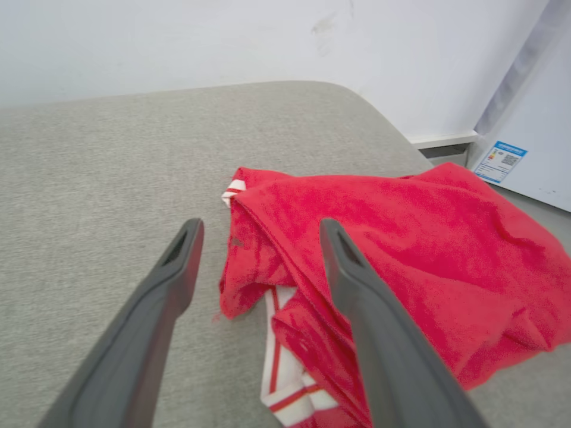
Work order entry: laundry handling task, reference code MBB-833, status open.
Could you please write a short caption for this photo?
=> A two-fingered gripper reaches towards a bright red piece of fabric with white trim.
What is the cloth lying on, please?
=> A flat grey surface
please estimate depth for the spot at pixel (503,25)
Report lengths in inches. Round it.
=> around 24 in
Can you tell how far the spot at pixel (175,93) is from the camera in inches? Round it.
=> around 14 in
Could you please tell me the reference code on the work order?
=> MBB-833
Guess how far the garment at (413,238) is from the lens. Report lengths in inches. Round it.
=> around 7 in
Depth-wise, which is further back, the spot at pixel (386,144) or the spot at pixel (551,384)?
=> the spot at pixel (386,144)
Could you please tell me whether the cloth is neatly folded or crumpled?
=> Crumpled
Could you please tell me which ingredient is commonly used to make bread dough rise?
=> Yeast
